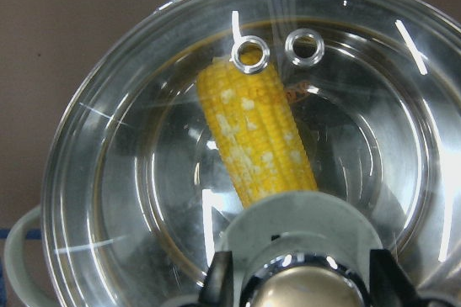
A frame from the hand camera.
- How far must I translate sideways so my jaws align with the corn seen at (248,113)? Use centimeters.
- That's 2.5 centimeters left.
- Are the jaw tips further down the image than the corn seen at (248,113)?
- Yep.
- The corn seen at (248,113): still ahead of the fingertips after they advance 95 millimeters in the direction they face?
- nope
